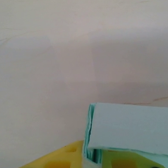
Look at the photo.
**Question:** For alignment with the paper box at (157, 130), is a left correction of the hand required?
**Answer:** no

